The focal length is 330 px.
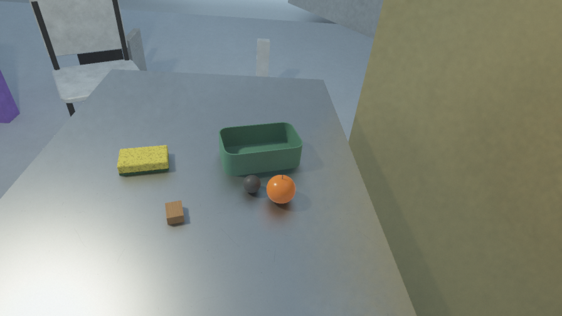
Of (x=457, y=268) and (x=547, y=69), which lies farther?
(x=457, y=268)

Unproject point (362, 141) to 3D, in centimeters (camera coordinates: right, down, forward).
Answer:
(31.8, -6.5, 129.8)

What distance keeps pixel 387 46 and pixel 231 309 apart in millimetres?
928

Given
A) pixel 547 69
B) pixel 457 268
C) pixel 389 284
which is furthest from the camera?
pixel 457 268

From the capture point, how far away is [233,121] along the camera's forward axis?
97.8 centimetres

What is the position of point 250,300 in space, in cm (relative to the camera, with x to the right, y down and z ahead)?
(-5.0, 23.2, 54.1)

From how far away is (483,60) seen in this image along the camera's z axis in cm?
63.5

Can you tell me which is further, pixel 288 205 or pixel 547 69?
pixel 288 205

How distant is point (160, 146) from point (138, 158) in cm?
6.4

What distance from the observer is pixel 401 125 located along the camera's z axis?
0.972 meters

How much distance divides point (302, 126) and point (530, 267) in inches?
24.77

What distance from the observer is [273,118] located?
3.317 ft

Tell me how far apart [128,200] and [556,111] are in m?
0.766

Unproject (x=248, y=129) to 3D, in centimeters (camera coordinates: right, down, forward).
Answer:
(-8.5, -7.4, 85.4)

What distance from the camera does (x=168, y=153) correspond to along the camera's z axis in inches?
32.39

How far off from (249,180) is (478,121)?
47.5 centimetres

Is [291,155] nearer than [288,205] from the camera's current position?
No

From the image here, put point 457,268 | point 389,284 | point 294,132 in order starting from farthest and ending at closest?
point 294,132 → point 457,268 → point 389,284

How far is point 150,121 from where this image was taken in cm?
93.8

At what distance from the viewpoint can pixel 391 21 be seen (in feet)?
3.459

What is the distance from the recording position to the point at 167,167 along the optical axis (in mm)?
770

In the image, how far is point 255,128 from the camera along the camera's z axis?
860 mm

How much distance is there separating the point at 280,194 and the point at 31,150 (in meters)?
2.023
